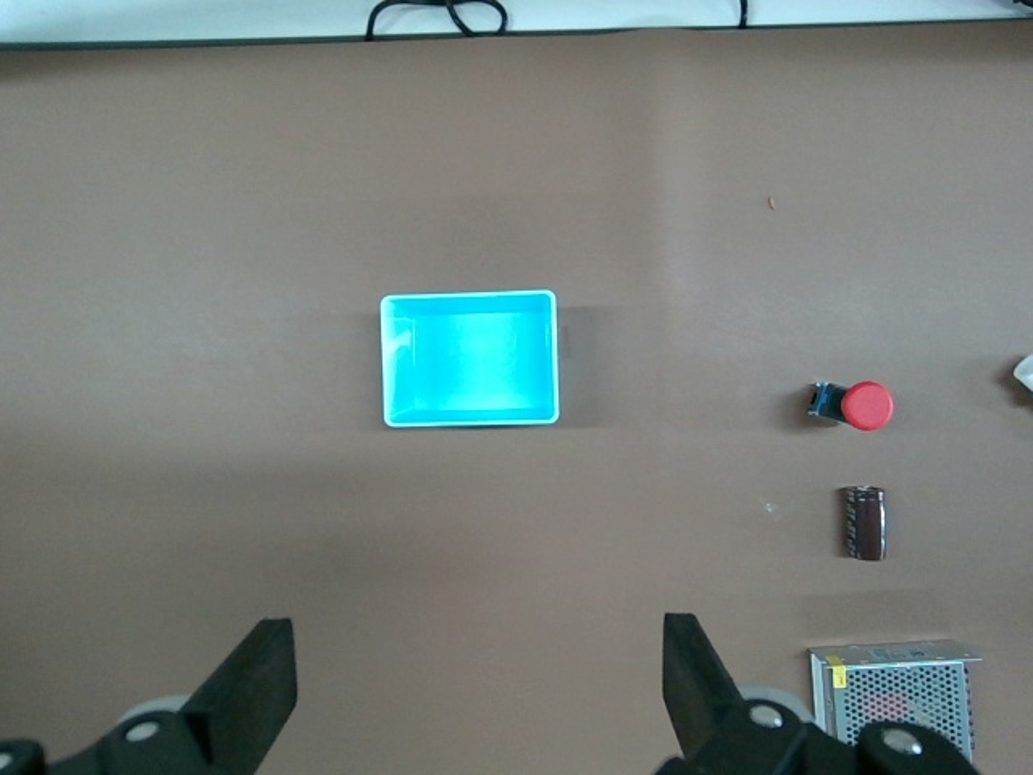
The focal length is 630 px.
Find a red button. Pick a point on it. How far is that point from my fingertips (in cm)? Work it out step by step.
Where the fingertips would meet: at (482, 631), depth ≈ 16.4 cm
Red button: at (865, 402), depth ≈ 48.3 cm
Forward = object depth - fingertip depth = 48.3 - 16.4 = 31.9 cm
Right of the fingertips ≈ 27.8 cm
Down from the fingertips ≈ -5.6 cm
Distance = sqrt(forward^2 + right^2 + down^2) = sqrt(31.9^2 + 27.8^2 + (-5.6)^2) = 42.7 cm
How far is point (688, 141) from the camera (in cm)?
56.1
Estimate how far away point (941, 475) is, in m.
0.55
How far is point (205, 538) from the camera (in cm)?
59.8
